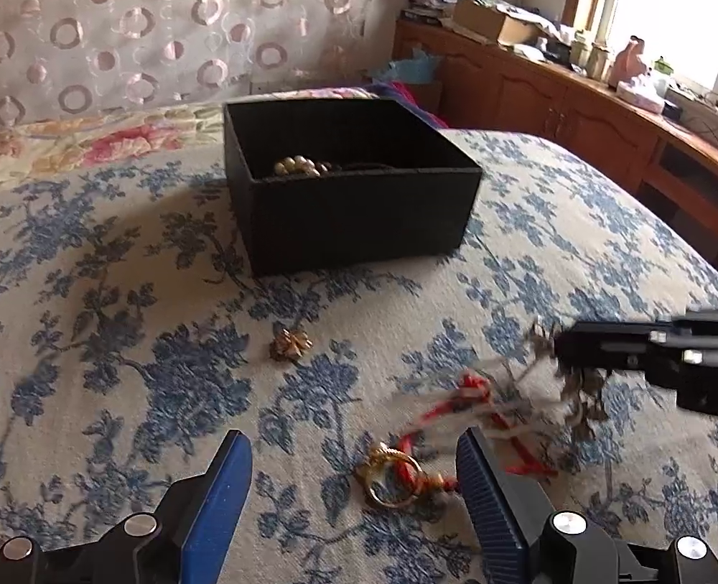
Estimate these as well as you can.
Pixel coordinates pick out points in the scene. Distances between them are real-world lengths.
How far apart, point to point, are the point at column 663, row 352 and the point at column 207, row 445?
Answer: Approximately 176 millimeters.
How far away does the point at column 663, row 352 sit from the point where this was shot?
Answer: Approximately 136 millimeters.
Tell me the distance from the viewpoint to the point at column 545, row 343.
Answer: Approximately 190 millimeters.
